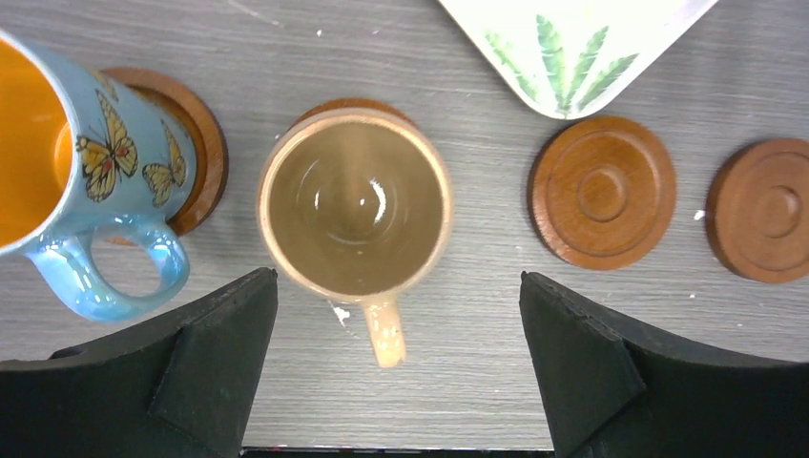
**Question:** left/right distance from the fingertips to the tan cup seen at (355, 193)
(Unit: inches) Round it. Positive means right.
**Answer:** -1

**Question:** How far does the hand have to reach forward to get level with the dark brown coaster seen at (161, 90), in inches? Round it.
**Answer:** 6

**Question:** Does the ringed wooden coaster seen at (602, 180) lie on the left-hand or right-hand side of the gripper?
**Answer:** right

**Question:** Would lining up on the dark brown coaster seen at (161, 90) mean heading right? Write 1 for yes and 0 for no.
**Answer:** 0

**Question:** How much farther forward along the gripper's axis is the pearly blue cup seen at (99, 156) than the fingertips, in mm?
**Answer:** 40

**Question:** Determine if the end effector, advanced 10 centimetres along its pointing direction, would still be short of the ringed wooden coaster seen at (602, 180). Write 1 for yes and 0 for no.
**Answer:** 1

